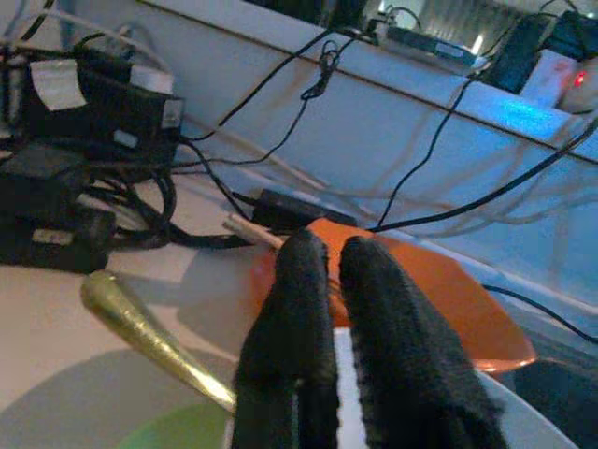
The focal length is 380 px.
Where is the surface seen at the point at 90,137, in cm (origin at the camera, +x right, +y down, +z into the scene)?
(-24.1, -9.9, 43.0)

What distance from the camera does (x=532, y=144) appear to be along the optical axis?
42.6 centimetres

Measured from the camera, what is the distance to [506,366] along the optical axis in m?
0.248

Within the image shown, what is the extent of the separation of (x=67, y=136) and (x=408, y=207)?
41.1 centimetres

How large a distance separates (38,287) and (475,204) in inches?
15.74

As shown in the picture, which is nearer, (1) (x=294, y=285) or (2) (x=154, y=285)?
(1) (x=294, y=285)

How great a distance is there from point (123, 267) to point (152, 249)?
0.040m

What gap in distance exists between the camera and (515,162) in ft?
1.429

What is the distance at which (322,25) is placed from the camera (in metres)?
0.472

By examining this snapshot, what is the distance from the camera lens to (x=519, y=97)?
1.335 feet

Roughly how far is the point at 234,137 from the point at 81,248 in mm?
274

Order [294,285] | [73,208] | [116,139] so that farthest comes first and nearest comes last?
[116,139] > [73,208] > [294,285]

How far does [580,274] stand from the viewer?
1.509 feet

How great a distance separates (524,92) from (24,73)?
0.564m

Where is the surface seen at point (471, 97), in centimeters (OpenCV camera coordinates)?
(19.2, -14.2, 42.1)

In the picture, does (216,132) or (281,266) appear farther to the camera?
(216,132)

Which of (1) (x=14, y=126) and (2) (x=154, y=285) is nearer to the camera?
(2) (x=154, y=285)

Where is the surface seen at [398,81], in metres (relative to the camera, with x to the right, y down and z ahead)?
(0.114, -0.165, 0.437)

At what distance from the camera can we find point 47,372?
211mm

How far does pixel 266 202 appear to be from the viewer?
0.461 m

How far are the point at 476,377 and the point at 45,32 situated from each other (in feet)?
1.948

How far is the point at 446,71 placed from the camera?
416mm

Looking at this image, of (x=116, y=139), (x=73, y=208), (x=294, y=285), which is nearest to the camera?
(x=294, y=285)
